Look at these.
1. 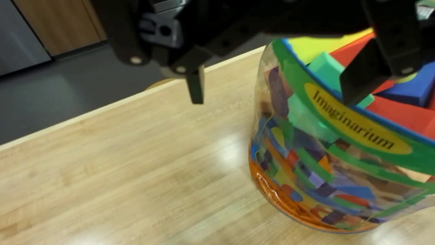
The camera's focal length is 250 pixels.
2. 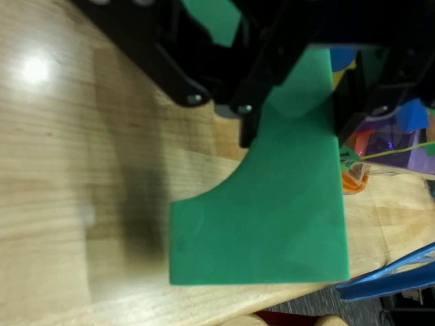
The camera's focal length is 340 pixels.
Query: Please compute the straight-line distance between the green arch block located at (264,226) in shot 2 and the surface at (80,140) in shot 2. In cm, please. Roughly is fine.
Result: 8 cm
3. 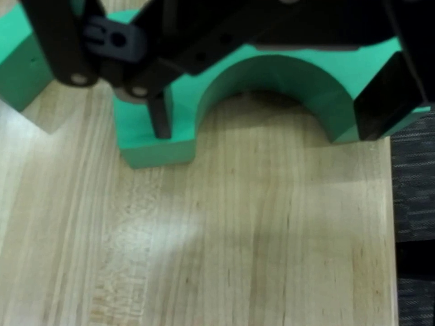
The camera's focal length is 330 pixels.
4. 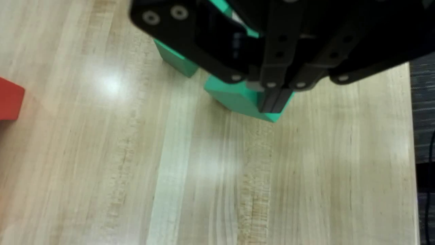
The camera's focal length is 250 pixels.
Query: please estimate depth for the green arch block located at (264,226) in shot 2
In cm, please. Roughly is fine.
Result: 13 cm
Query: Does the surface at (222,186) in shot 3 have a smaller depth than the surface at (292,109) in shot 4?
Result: yes
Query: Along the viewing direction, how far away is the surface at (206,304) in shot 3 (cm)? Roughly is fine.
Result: 17 cm
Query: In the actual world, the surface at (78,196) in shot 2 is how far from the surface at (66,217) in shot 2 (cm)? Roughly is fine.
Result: 1 cm
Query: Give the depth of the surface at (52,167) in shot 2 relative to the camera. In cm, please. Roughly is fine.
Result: 13 cm
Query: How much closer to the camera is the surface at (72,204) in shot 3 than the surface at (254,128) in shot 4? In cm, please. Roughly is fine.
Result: 6 cm
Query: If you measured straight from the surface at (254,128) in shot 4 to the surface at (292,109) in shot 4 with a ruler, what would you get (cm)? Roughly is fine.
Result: 4 cm
